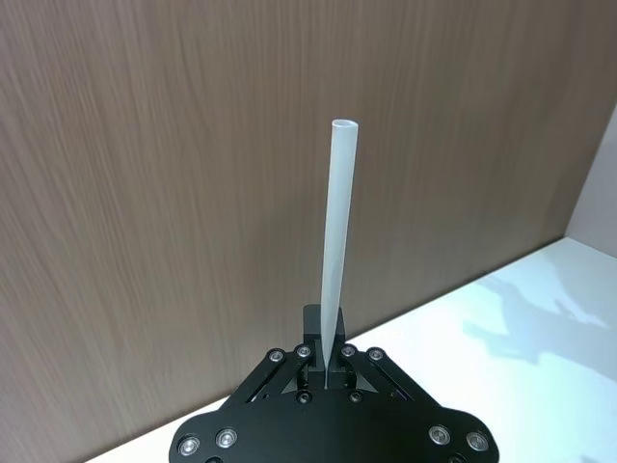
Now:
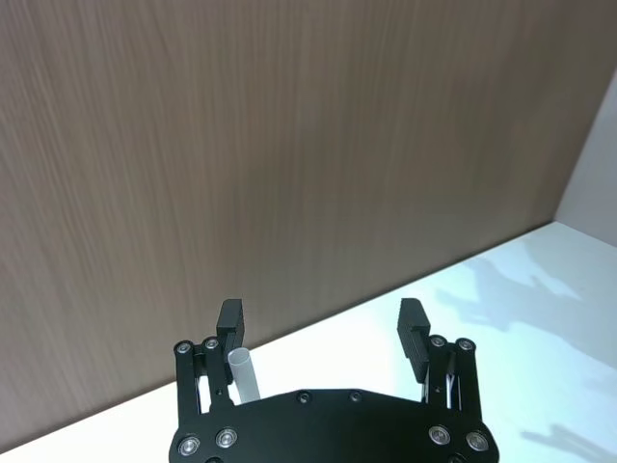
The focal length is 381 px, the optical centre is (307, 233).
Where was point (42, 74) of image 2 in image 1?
[105, 153]
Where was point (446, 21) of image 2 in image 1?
[453, 69]
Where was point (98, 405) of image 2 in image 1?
[143, 428]
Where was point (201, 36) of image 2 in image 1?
[235, 107]
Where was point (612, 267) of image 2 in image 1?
out of view
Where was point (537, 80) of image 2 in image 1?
[542, 110]
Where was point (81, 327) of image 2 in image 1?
[130, 360]
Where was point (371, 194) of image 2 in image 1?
[386, 226]
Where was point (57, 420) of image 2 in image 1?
[108, 442]
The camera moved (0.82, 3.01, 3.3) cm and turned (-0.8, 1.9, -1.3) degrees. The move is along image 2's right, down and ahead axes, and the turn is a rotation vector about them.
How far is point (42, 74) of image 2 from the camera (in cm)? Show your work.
Same point in image 1: (105, 153)
Lens distortion: small
Corrected for the turn = (105, 153) rotated by (0.8, -1.9, 1.3) degrees = (90, 141)
Disparity in y = 141 − 74 = 67 px
Pixels from centre = 141 − 233 = -92 px
Depth = (focal length × move down − pixels from centre × move ahead) ÷ disparity = (381 × 3.01 − (-92) × 3.3) ÷ 67 = (1146.81 − (-303.6)) ÷ 67 = 1450.41 ÷ 67 = 21.6 cm
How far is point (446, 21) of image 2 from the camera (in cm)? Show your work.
Same point in image 1: (453, 69)
Lens distortion: small
Corrected for the turn = (453, 69) rotated by (0.8, -1.9, 1.3) degrees = (443, 68)
Disparity in y = 68 − 21 = 47 px
Pixels from centre = 68 − 233 = -165 px
Depth = (focal length × move down − pixels from centre × move ahead) ÷ disparity = (381 × 3.01 − (-165) × 3.3) ÷ 47 = (1146.81 − (-544.5)) ÷ 47 = 1691.31 ÷ 47 = 36.0 cm
